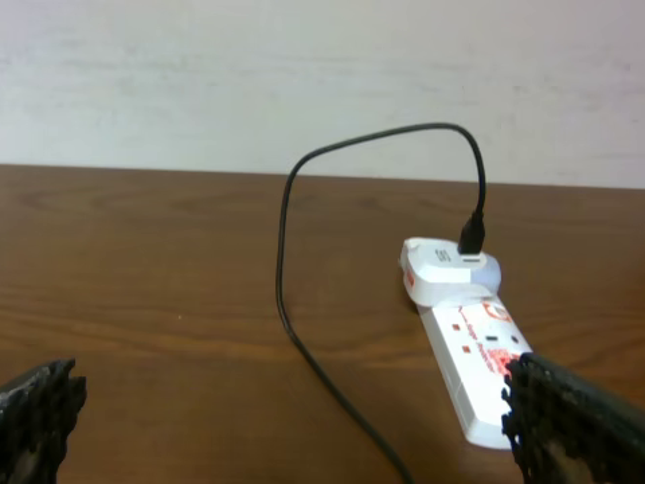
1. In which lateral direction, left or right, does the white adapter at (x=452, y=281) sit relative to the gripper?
right
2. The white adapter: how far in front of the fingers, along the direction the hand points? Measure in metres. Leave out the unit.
0.214
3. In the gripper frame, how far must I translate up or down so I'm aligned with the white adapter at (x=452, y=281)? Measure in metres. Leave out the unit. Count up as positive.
-0.093
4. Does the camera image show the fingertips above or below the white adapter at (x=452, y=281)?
below
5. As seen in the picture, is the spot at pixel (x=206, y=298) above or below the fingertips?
above
